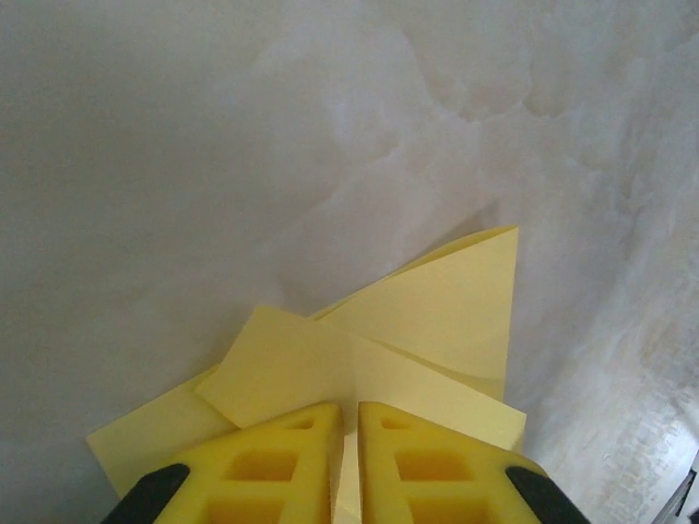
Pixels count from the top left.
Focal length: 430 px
Camera-wise, the spot at pixel (593, 171) or the spot at pixel (179, 328), which is closer? Reply in plain English.
It looks like the spot at pixel (179, 328) is nearer.
What distance is there between the spot at pixel (282, 459) and the spot at pixel (593, 171)? Reply in plain English.
Somewhere around 12.6 centimeters.
Report the depth difference of the spot at pixel (545, 71) with respect to the spot at pixel (213, 476). Reply in plain English.
About 4.2 centimeters further away.
